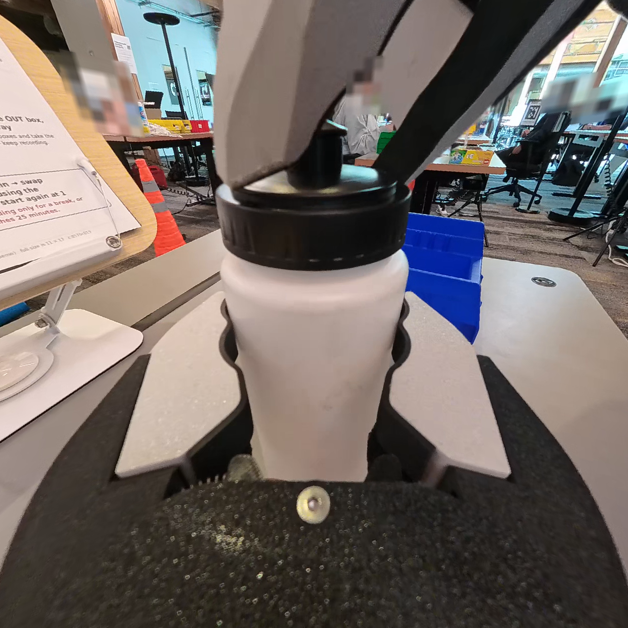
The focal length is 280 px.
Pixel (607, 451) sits 0.226 m from the camera.
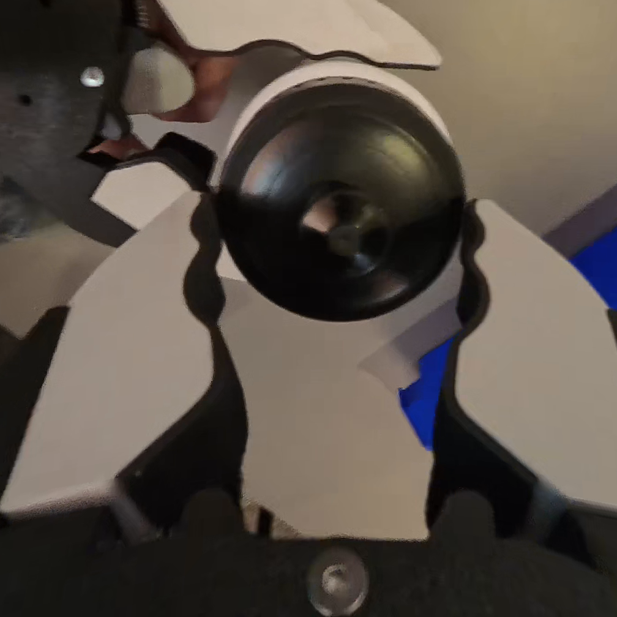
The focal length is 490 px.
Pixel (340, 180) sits 0.116 m from the camera.
